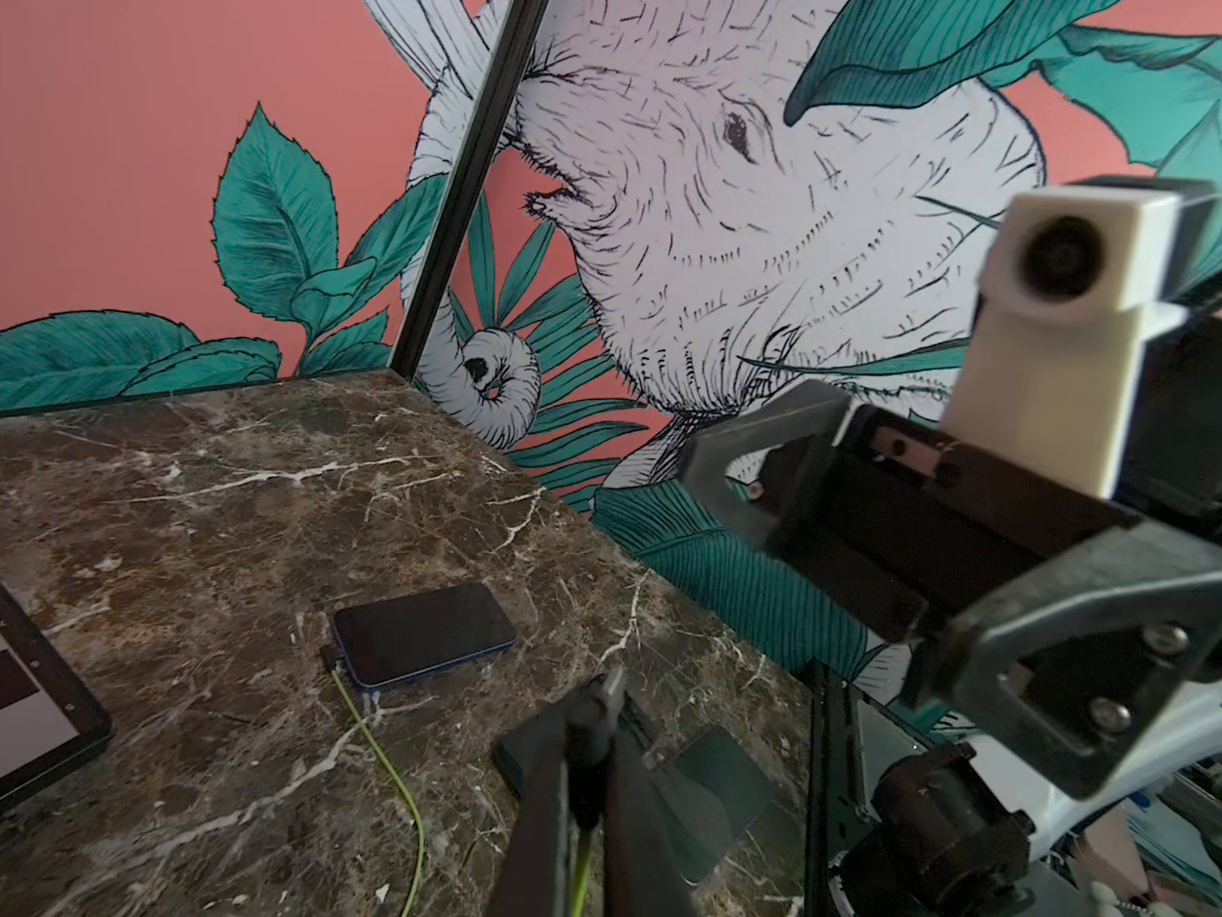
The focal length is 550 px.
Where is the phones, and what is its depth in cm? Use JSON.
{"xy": [424, 633], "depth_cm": 44.9}
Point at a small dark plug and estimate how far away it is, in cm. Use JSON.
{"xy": [590, 736], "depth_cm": 8.4}
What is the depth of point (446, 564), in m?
0.54
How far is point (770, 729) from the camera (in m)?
0.57
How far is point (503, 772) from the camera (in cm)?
38.9
